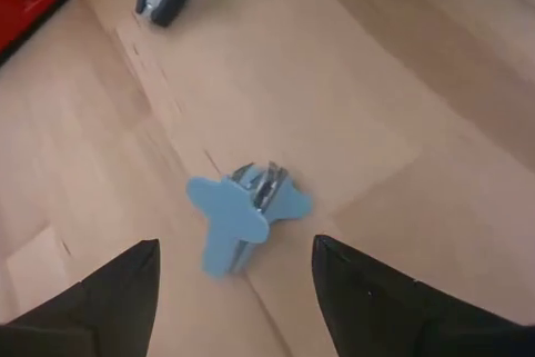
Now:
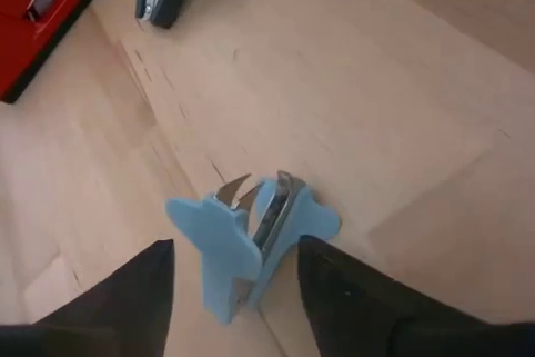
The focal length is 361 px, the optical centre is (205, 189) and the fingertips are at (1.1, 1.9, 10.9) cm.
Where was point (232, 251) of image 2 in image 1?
[242, 221]
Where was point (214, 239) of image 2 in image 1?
[226, 211]
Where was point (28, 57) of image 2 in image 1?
[14, 32]
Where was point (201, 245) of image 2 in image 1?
[212, 216]
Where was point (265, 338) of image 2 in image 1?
[249, 293]
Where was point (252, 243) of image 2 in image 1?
[262, 216]
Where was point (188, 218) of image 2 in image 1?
[204, 194]
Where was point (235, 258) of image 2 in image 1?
[245, 226]
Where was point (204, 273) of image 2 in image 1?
[209, 238]
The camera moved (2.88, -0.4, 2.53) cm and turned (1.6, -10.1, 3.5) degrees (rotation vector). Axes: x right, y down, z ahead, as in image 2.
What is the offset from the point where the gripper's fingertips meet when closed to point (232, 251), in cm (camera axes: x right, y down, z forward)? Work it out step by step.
Match in image 1: (242, 221)
Lens distortion: small
Corrected for the turn = (242, 221) rotated by (-1.6, 10.1, -3.5) degrees = (311, 228)
Parallax in x = 311 - 232 = 79 px
Pixels from centre = 311 - 205 = 106 px
Depth = (focal length * move right - pixels from centre * move ahead) / parallax = (361 * 2.88 - 106 * 2.53) / 79 = (1039.68 - 268.18) / 79 = 771.5 / 79 = 9.8 cm
Right of the camera = (x - centre x) * depth / focal length = (232 - 205) * 9.8 / 361 = 0.7 cm
Down from the camera = (y - centre y) * depth / focal length = (251 - 189) * 9.8 / 361 = 1.7 cm
From the fingertips = (right, down, depth) - fingertips = (0.7, 1.7, 9.8) - (1.1, 1.9, 10.9) = (-0.4, -0.2, -1.1) cm
Between the fingers? yes
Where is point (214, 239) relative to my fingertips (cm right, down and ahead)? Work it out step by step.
Match in image 1: (226, 211)
Lens distortion: small
Corrected for the turn = (226, 211) rotated by (-1.6, 10.1, -3.5) degrees = (293, 219)
Parallax in x = 293 - 214 = 79 px
Pixels from centre = 293 - 205 = 88 px
Depth = (focal length * move right - pixels from centre * move ahead) / parallax = (361 * 2.88 - 88 * 2.53) / 79 = (1039.68 - 222.64) / 79 = 817.04 / 79 = 10.3 cm
Right of the camera = (x - centre x) * depth / focal length = (214 - 205) * 10.3 / 361 = 0.3 cm
Down from the camera = (y - centre y) * depth / focal length = (239 - 189) * 10.3 / 361 = 1.4 cm
From the fingertips = (right, down, depth) - fingertips = (0.3, 1.4, 10.3) - (1.1, 1.9, 10.9) = (-0.8, -0.5, -0.6) cm
Between the fingers? yes
